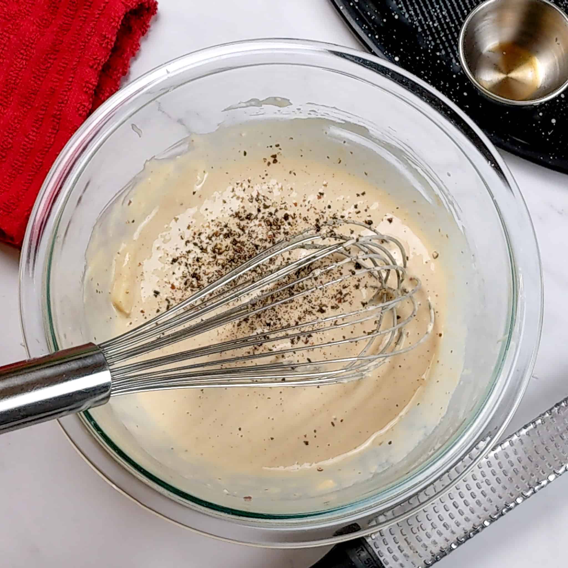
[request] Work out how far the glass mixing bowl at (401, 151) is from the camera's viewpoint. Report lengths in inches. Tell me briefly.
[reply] Looks like 19.2 inches.
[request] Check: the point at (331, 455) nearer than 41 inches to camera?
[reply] Yes
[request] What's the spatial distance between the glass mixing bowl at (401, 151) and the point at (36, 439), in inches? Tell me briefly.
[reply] The distance is about 8.7 inches.
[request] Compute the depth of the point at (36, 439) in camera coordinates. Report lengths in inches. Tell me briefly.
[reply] Its depth is about 18.8 inches.
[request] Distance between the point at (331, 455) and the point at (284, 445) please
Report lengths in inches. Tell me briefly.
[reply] Just about 0.9 inches.
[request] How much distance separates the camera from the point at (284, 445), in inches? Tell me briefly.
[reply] 18.3 inches, roughly.
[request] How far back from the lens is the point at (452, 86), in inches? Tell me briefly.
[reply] Its depth is about 20.0 inches.
